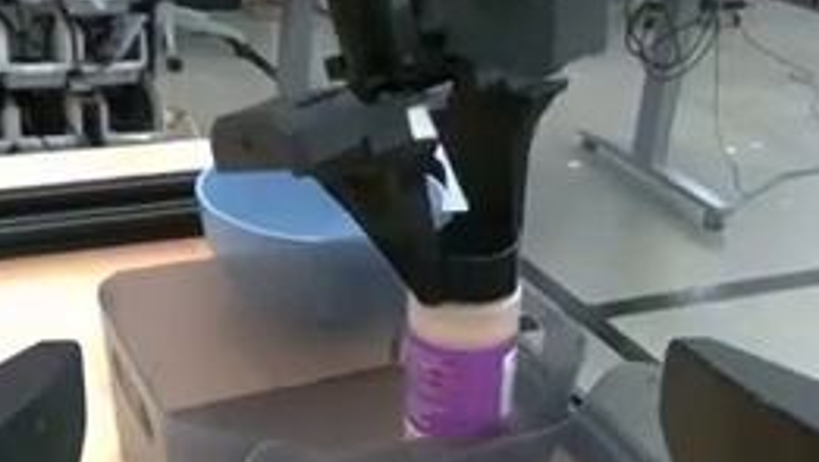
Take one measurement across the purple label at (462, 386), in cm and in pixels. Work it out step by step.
Real size ≈ 4.4 cm
Edge pixels: (406, 382), (509, 391)
Size in the image = √((509 − 406)² + (391 − 382)²) = 103 px
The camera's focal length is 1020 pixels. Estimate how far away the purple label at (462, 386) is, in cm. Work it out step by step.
Distance = focal length × real size / size in the image = 1020 × 4.4 / 103 = 43.6 cm
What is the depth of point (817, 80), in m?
4.27
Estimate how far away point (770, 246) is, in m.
2.75
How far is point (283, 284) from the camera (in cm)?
54.3
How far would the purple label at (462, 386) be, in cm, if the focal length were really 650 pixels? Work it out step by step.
Distance = focal length × real size / size in the image = 650 × 4.4 / 103 = 27.8 cm
